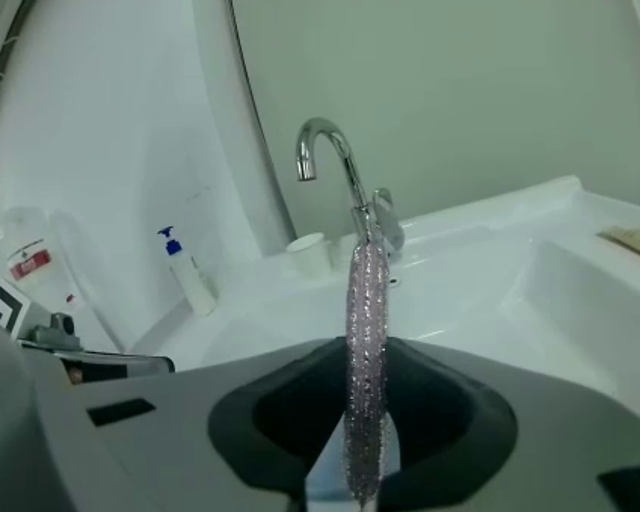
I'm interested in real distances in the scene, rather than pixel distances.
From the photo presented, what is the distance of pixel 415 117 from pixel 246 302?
22.96 inches

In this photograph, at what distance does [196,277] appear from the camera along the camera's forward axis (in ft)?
1.597

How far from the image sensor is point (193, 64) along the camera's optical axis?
38.9cm

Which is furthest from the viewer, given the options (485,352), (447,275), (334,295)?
(334,295)

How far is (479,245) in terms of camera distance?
1.091 feet

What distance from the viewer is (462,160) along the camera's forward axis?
0.475m

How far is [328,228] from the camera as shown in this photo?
2.073ft

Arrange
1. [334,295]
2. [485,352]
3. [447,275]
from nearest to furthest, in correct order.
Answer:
[485,352], [447,275], [334,295]

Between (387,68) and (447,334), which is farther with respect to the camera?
(387,68)

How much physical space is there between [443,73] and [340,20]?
0.303 metres

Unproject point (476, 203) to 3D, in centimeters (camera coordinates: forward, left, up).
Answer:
(39.4, -32.4, 10.6)

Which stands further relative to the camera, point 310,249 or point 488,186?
point 488,186

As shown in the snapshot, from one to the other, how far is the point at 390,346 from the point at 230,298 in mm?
494

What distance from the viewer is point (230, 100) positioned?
0.480 meters

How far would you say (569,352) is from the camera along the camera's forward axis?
19.7cm

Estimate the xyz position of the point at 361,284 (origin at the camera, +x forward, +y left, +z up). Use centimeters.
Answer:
(10.5, -1.9, -1.4)

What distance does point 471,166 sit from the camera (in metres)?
0.474

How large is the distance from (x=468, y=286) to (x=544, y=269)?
142 millimetres

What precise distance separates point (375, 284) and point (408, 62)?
0.603 meters

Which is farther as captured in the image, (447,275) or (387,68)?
(387,68)

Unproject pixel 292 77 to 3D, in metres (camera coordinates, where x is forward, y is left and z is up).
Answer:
(0.492, 0.093, 0.452)

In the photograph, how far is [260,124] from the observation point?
22.09 inches

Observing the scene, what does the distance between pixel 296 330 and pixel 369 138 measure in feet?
1.540
